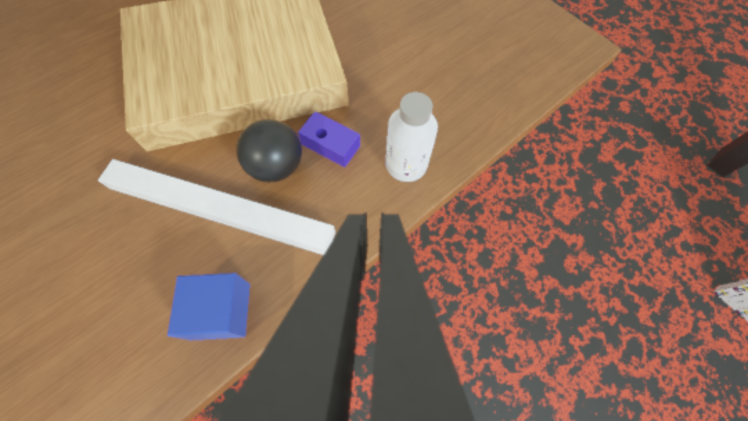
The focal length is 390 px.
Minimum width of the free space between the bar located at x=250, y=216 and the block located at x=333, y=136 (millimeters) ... 78 mm
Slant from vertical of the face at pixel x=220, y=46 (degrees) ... 90°
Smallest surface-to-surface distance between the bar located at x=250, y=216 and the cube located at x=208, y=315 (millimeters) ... 51 mm
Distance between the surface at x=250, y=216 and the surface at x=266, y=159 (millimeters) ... 63 mm
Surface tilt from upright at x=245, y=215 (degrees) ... 90°
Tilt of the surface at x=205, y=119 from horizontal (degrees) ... 88°
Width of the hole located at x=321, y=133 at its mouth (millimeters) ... 13 mm
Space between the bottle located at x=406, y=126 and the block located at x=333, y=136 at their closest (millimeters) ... 35 mm
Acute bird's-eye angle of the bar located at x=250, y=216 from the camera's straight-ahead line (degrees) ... 74°
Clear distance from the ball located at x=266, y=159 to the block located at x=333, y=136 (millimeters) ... 7 mm
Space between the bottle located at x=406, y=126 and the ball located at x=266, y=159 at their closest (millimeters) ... 92 mm
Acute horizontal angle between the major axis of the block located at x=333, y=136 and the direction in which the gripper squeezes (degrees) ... 29°
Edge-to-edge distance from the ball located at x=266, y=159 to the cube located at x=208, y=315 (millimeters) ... 102 mm
